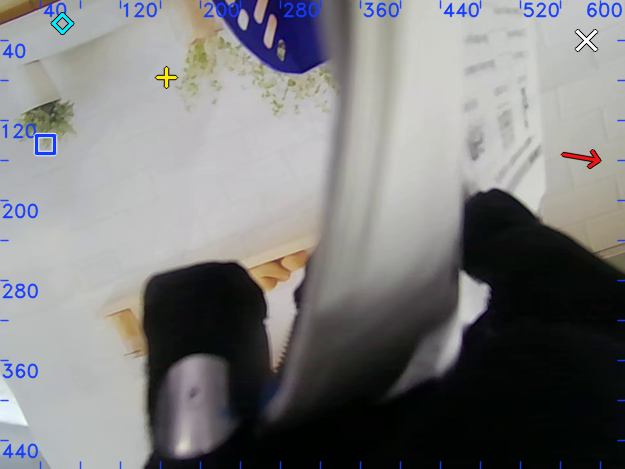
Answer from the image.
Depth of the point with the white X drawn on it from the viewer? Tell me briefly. The depth is 44.0 cm.
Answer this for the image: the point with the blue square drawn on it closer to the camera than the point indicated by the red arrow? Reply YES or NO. NO
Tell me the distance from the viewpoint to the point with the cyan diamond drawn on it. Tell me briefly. Somewhere near 49.8 cm.
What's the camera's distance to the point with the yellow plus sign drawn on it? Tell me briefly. 51.7 cm.
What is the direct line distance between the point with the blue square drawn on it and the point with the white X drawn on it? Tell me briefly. My estimate is 77.1 cm.
